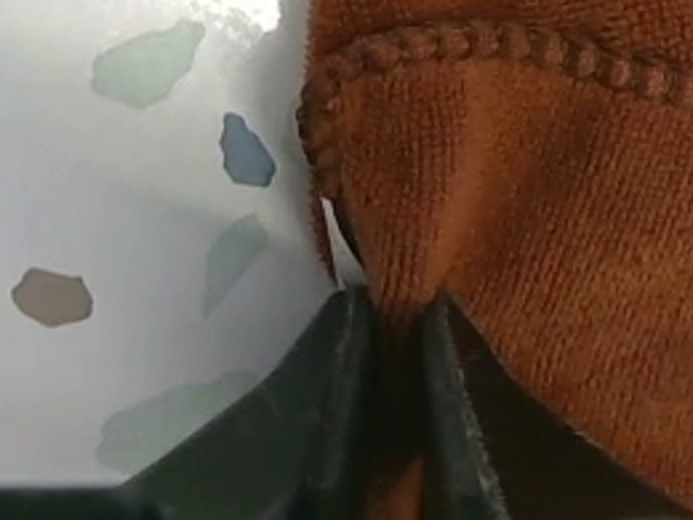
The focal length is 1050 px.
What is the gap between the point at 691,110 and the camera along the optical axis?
0.468 feet

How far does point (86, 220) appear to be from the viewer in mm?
140

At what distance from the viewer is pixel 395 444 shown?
14.0 cm

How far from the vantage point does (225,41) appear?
0.14 m

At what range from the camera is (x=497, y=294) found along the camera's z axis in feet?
0.47

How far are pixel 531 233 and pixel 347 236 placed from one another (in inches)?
0.99

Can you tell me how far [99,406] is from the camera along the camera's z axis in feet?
0.49

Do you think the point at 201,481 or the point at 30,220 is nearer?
the point at 201,481

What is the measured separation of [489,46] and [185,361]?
0.06 m

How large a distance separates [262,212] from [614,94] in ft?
0.17

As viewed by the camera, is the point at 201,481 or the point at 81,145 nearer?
the point at 201,481

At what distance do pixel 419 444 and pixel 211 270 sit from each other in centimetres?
3.7

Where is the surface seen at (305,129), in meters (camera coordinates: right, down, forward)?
(-0.005, -0.017, 0.138)

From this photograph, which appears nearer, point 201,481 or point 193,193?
point 201,481

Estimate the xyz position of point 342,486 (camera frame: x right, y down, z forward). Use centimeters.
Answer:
(0.0, 2.1, 9.9)

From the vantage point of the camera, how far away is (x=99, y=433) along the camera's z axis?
0.490ft

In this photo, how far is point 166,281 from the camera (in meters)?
0.15

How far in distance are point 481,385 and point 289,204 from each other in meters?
0.05

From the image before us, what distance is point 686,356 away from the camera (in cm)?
14.8

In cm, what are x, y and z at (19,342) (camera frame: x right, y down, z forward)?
(-4.3, 1.1, 14.2)

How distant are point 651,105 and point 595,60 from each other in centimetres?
1.0
